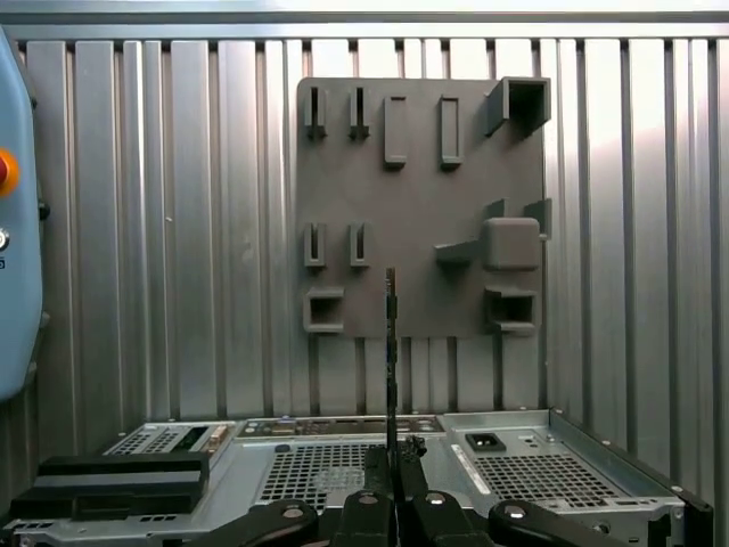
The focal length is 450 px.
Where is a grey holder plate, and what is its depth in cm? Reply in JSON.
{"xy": [403, 177], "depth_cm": 37.7}
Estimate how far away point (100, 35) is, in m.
0.373
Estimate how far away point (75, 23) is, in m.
0.373
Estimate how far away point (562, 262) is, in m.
0.390
